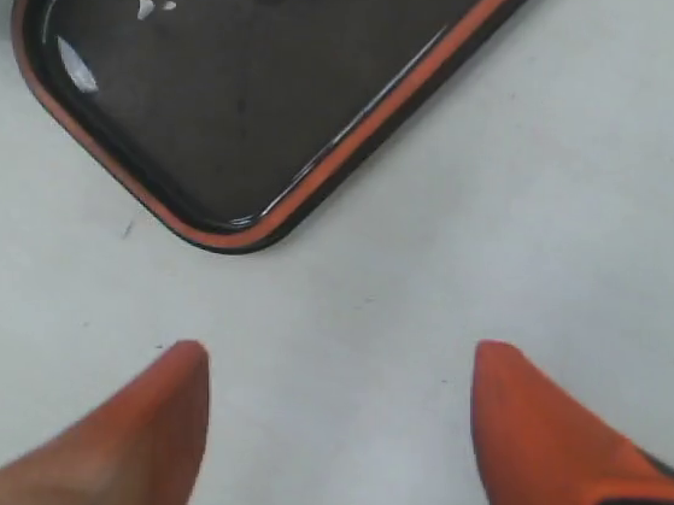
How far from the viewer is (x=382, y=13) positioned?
229mm

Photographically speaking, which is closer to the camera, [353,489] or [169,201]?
[169,201]

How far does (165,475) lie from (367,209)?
0.559 ft

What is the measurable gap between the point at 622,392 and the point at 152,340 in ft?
0.706

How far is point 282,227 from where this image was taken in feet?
0.839

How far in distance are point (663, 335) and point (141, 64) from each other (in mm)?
245

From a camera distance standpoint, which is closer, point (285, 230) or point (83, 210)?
point (285, 230)

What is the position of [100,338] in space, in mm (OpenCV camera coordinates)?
(-118, 43, 303)

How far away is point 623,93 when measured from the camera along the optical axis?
0.718 feet

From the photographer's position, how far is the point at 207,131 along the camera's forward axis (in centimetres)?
25.9

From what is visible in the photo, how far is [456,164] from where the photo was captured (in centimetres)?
23.9

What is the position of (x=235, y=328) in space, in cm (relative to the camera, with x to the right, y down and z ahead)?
(-4.8, 3.6, 28.4)

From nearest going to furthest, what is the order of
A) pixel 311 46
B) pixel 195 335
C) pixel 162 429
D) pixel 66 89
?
pixel 162 429 → pixel 311 46 → pixel 66 89 → pixel 195 335

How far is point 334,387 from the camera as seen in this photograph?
28.2 cm

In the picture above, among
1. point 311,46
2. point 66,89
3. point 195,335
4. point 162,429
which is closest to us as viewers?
point 162,429

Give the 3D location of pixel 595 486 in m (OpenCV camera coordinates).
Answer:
(0.031, 0.028, 0.072)

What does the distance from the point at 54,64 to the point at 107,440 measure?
23.1cm

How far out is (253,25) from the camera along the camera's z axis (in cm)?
24.2

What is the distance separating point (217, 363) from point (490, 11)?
0.198 meters

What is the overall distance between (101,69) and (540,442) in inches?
9.60

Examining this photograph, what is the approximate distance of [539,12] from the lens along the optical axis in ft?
0.713

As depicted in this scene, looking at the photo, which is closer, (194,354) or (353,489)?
(194,354)

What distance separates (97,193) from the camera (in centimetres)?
28.0
